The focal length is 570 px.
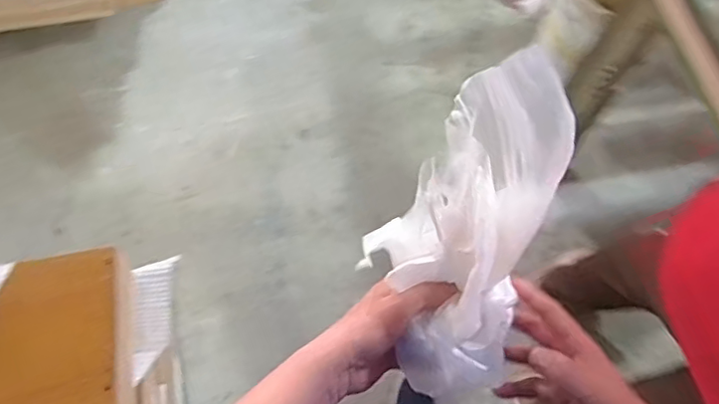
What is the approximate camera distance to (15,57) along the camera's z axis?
1.684 m

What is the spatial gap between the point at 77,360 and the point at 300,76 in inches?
43.35

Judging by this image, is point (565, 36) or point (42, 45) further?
point (42, 45)

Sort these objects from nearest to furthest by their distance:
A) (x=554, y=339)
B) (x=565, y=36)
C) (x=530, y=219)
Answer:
(x=530, y=219) → (x=554, y=339) → (x=565, y=36)

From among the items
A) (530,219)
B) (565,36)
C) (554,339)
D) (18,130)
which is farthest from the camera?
(18,130)

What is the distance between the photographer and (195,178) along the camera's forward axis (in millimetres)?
1629

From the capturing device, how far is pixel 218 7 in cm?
178.8

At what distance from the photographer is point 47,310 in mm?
796

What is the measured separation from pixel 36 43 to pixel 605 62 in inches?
63.72

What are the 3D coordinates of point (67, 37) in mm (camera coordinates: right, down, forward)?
(-915, -514, 1699)

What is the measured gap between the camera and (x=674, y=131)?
1.459 m

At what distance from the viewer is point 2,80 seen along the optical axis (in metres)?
1.660

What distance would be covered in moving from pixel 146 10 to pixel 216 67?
31.6 centimetres

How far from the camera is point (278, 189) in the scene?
4.786 ft

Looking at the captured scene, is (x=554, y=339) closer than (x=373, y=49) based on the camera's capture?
Yes

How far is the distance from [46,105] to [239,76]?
0.576 metres

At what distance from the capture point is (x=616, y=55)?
47.19 inches

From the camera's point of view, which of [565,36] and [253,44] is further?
[253,44]

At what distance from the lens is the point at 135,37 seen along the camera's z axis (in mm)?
1719

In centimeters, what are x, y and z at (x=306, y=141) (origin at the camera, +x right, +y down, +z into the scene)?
(-15.0, -17.0, 158.0)

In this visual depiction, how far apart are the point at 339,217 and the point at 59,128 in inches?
33.62

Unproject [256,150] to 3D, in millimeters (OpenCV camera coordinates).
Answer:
(-297, -147, 1599)

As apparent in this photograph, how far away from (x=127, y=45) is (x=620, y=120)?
1.439 meters
